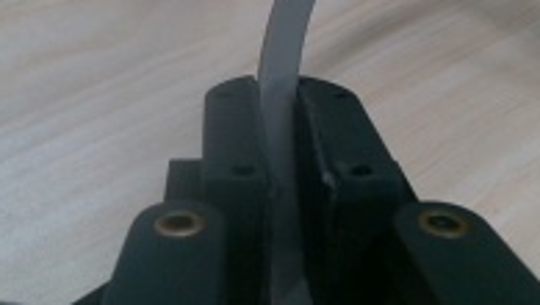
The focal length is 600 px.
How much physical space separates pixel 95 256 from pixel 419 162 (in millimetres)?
108

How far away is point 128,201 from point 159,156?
0.051 ft

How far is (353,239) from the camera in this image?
0.263ft

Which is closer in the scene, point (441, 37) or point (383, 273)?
point (383, 273)

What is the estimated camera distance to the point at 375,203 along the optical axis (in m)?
0.08

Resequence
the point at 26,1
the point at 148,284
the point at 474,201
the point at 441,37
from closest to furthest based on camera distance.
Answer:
the point at 148,284 → the point at 26,1 → the point at 474,201 → the point at 441,37

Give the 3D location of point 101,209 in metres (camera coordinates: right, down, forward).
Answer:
(-0.044, 0.015, 0.155)

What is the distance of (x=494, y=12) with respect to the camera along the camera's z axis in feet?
0.80

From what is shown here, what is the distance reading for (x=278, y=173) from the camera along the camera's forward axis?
0.10m

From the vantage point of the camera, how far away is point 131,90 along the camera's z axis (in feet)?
0.56

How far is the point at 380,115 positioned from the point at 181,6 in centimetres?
7.4

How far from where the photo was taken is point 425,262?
2.68 inches

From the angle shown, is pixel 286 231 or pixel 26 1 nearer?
pixel 286 231

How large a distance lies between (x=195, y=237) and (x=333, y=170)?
2.1 centimetres

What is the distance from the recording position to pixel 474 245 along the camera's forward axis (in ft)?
0.23

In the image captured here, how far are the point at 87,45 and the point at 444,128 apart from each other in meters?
0.12

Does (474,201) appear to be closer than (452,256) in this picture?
No

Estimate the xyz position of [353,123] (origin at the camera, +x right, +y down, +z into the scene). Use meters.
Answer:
(0.012, -0.005, 0.093)

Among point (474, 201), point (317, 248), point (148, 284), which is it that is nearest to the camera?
point (148, 284)

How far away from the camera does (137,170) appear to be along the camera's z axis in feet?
0.53

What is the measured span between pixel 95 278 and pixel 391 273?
0.09 metres

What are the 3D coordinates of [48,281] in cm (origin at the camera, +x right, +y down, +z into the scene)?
(-5.3, 3.1, 14.4)

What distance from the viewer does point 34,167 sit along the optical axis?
15.2 centimetres
